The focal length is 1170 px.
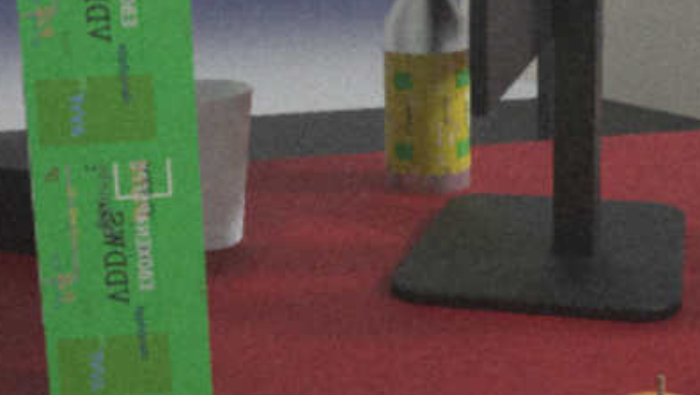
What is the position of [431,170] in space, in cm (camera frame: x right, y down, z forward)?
(6.4, -2.1, 92.6)

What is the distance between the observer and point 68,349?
1.441 ft

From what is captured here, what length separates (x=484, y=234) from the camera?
793mm

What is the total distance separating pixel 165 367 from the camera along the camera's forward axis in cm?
44.7

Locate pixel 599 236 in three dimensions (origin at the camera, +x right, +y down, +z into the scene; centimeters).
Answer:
(16.5, 2.5, 78.3)

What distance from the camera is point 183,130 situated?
1.390 ft

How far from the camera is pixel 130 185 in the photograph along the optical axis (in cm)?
42.6

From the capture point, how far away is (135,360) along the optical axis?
44.4 centimetres

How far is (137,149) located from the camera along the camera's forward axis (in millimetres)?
423

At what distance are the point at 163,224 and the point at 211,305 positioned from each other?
0.912ft

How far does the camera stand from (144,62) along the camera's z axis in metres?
0.41

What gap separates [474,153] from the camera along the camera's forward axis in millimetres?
1060

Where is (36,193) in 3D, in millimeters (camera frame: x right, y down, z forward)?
(-114, -1, 422)
